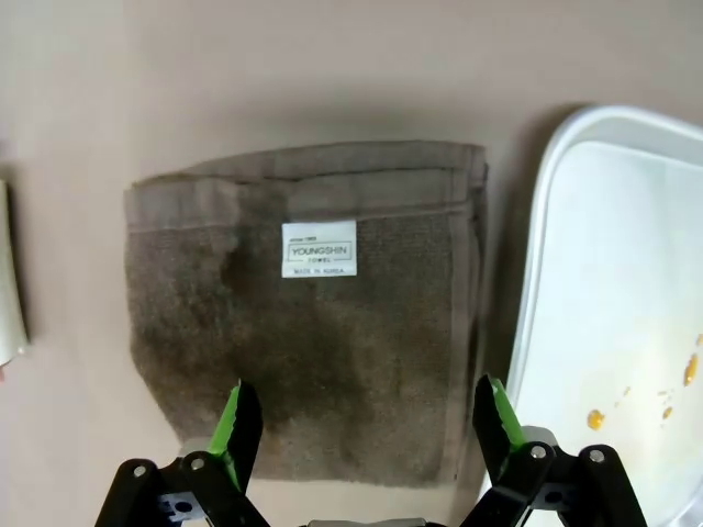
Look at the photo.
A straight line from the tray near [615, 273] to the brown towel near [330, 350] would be 6.1 inches long.
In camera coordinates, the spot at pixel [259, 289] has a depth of 6.7 inches.
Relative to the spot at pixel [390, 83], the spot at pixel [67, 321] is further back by 1.2 inches.
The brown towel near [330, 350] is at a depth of 7.1 inches.
